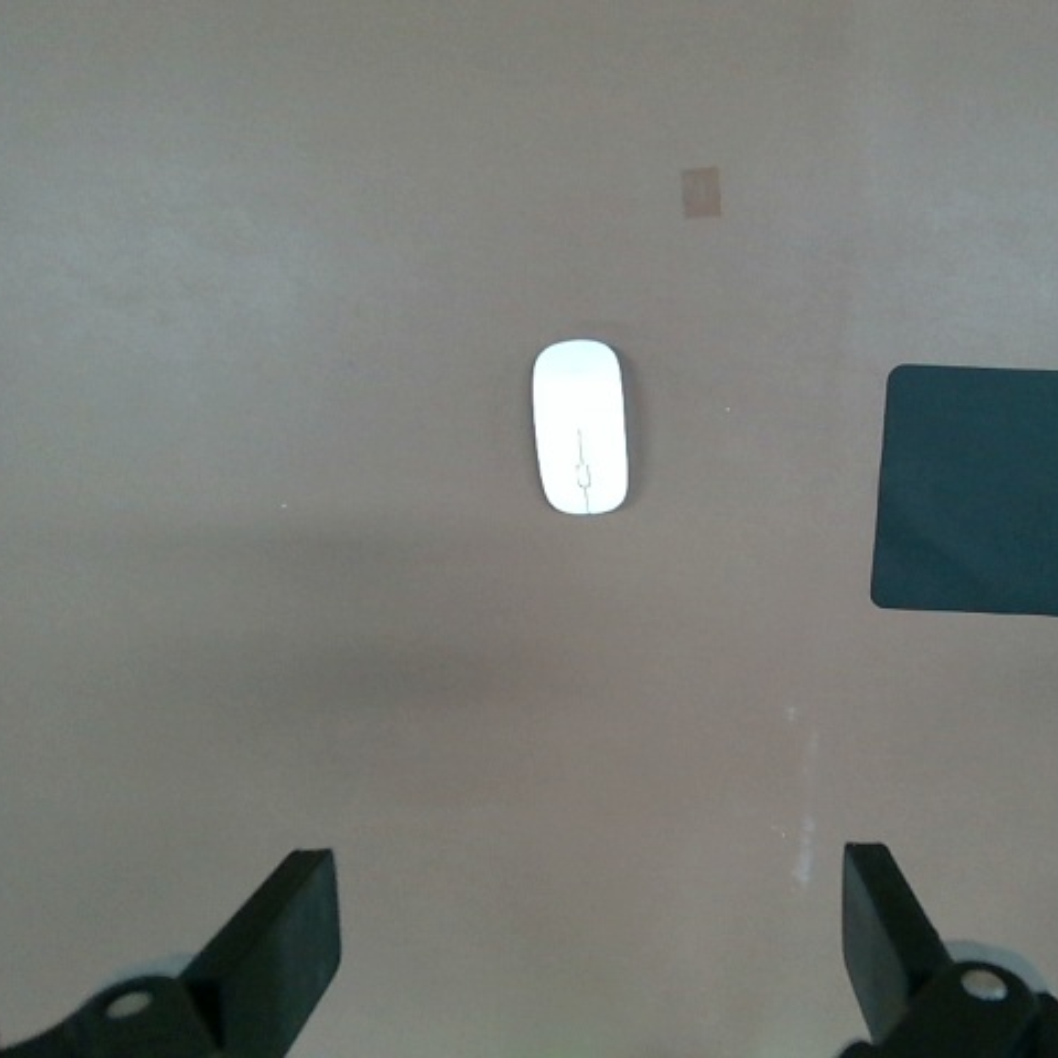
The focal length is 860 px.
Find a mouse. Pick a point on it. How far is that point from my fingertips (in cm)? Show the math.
Where the fingertips would meet: pixel (594, 861), depth ≈ 16.4 cm
Mouse: pixel (580, 430), depth ≈ 55.7 cm
Forward = object depth - fingertip depth = 55.7 - 16.4 = 39.3 cm
Right of the fingertips ≈ -3.4 cm
Down from the fingertips ≈ -13.2 cm
Distance = √(forward² + right² + down²) = √(39.3² + (-3.4)² + (-13.2)²) = 41.6 cm
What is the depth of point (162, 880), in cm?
64.1
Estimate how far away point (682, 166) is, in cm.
53.6
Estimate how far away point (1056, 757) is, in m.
0.597
